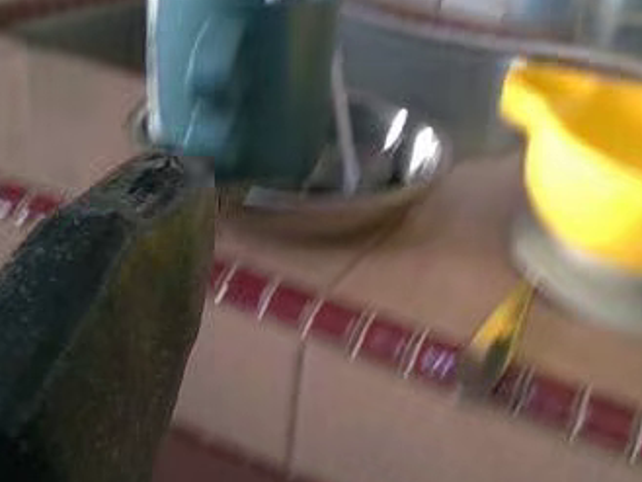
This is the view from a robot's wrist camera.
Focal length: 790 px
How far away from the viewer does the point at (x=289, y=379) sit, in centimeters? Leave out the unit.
30.1
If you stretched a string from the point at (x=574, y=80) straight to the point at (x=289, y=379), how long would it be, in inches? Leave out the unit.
7.1
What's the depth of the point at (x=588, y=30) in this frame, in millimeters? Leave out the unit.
632
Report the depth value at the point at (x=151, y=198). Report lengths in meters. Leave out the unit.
0.082
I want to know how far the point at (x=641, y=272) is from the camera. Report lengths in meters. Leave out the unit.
0.281
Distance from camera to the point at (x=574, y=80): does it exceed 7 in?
yes
